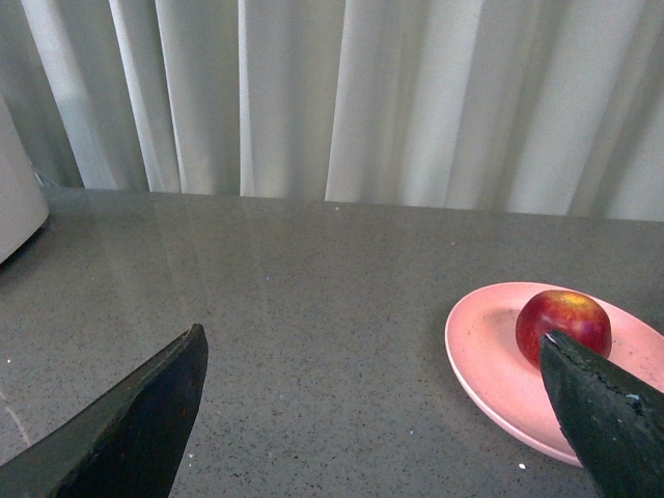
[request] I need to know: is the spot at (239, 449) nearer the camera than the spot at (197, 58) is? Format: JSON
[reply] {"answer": true}
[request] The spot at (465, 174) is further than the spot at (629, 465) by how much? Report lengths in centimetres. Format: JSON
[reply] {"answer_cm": 61.5}
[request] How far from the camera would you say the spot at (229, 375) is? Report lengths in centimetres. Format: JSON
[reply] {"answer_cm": 39.6}
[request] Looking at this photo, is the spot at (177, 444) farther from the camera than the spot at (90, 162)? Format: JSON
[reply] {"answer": false}
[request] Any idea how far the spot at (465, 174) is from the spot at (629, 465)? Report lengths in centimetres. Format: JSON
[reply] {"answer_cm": 66.1}
